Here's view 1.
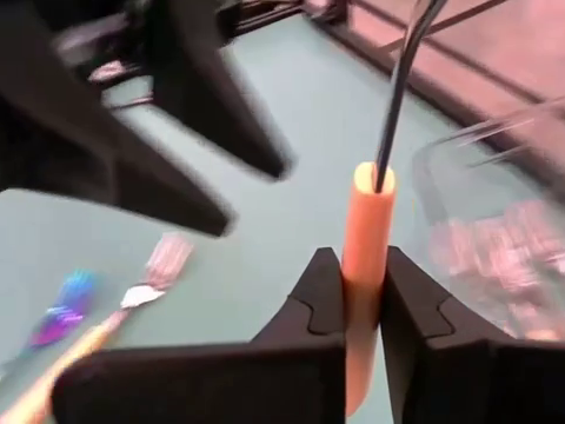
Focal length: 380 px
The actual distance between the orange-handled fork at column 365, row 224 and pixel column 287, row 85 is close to 43.1 cm.
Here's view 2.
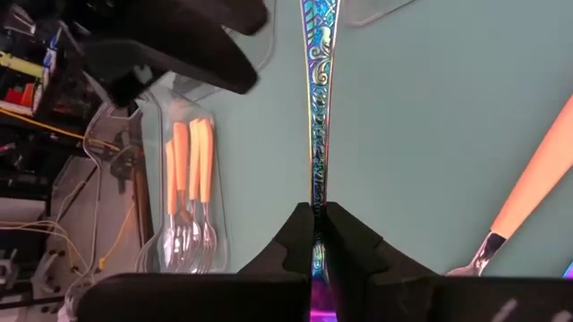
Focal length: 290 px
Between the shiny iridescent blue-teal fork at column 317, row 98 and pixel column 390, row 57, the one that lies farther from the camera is pixel column 390, row 57.
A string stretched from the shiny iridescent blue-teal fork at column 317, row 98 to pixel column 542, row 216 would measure 16.6 cm.
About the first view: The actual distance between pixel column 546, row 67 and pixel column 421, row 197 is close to 210.4 cm.
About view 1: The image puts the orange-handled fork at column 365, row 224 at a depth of 8.7 cm.
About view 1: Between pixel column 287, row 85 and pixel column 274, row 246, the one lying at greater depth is pixel column 287, row 85.
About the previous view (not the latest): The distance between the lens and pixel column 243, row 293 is 31.3 cm.
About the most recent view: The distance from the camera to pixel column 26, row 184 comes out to 363.3 cm.
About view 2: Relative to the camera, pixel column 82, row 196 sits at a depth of 326.6 cm.
